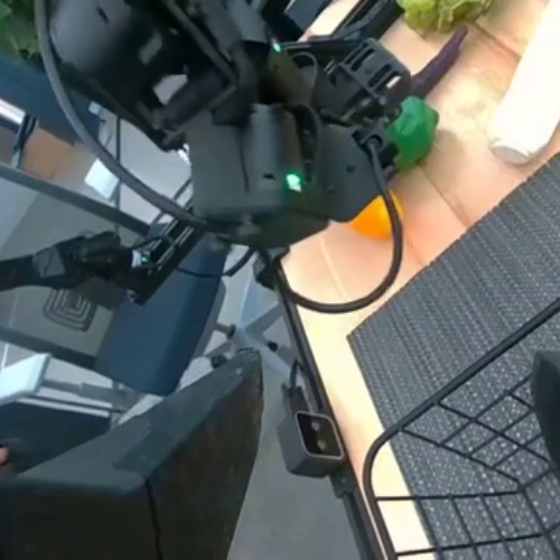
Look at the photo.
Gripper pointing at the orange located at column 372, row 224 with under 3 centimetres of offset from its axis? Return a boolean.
false
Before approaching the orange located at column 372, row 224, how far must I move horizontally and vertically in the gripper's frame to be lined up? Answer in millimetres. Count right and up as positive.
(5, -65)
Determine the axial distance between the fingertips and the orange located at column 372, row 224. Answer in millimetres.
388
